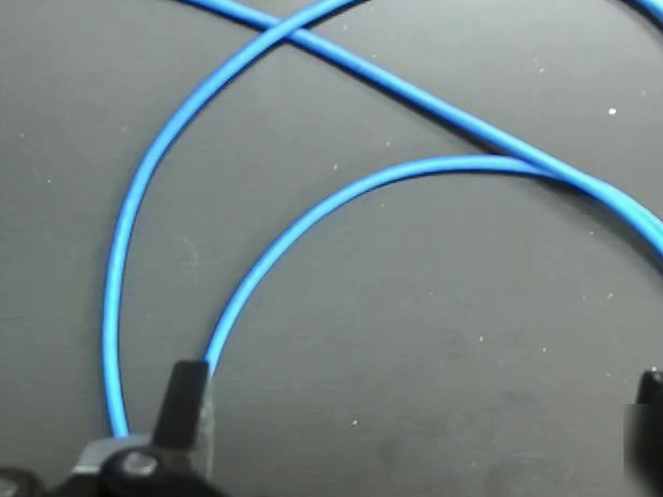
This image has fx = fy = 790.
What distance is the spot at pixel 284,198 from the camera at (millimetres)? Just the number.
327
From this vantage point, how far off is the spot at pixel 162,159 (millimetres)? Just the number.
318
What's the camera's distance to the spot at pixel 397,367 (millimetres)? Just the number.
337
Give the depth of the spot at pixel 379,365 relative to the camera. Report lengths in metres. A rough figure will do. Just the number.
0.34
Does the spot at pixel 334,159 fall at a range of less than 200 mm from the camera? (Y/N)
N
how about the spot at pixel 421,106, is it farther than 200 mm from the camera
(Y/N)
Y
